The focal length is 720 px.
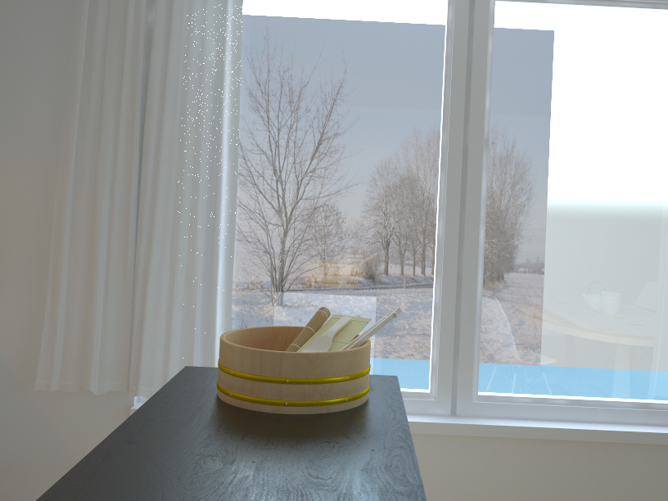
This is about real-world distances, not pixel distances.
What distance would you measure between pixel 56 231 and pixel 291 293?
39.8 inches

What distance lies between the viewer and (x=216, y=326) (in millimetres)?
3045

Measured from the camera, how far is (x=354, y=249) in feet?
10.5

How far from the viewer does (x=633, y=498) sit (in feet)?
10.2

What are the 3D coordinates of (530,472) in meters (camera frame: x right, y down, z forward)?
(0.84, 0.94, 3.13)

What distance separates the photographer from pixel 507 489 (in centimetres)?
313

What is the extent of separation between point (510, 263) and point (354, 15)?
1.29 m

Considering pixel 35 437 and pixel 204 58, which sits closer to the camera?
pixel 204 58

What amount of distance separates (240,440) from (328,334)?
505 mm

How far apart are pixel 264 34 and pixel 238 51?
177 mm

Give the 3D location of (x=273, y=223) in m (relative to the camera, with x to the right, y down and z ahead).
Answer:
(-0.27, -0.12, 3.20)

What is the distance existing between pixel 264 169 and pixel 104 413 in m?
1.23

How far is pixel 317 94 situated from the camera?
316 centimetres

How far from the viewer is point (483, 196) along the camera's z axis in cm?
315

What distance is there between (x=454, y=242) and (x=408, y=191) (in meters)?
0.30

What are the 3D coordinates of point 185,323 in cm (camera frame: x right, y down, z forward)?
(-61, 30, 303)

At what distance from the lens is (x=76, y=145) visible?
10.0ft

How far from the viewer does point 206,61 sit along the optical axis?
9.83 ft

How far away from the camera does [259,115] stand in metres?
3.18
